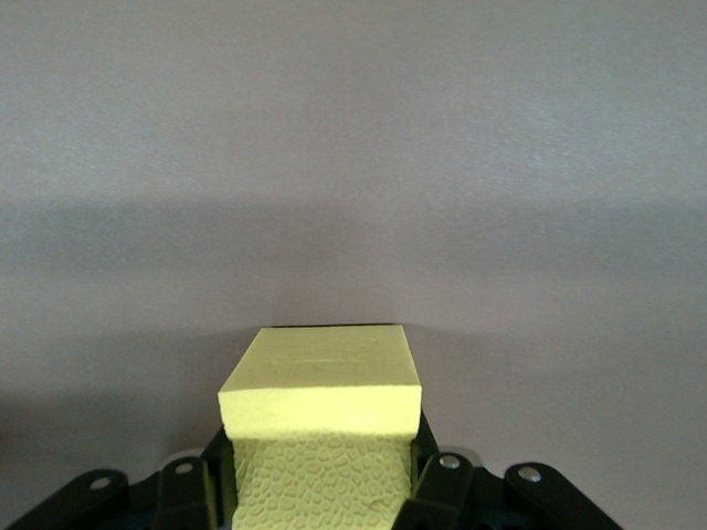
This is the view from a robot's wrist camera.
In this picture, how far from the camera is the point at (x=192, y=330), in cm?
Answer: The camera sees the point at (x=192, y=330) at a depth of 18.9 cm.
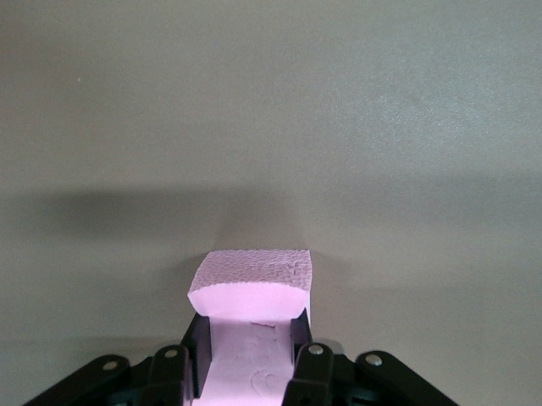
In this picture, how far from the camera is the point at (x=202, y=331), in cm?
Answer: The camera sees the point at (x=202, y=331) at a depth of 13.6 cm.
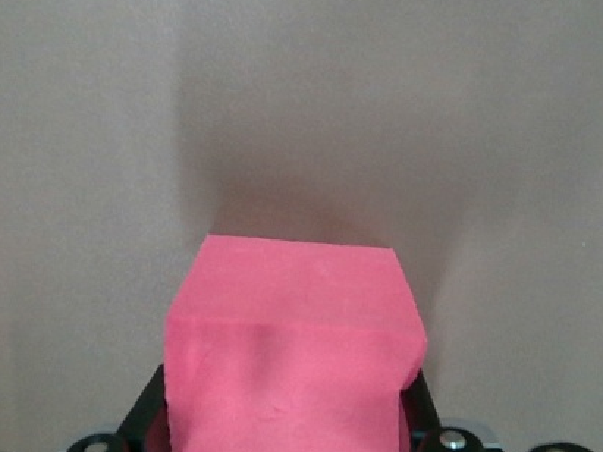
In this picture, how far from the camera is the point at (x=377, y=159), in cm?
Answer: The camera sees the point at (x=377, y=159) at a depth of 17.9 cm.
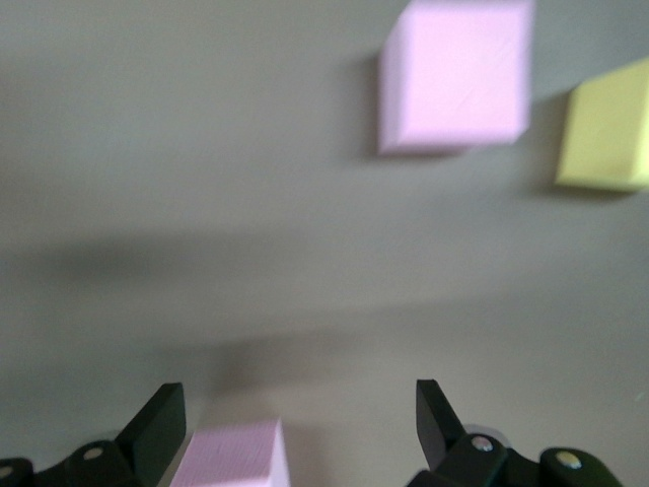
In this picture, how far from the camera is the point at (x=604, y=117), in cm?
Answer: The camera sees the point at (x=604, y=117) at a depth of 22.0 cm.
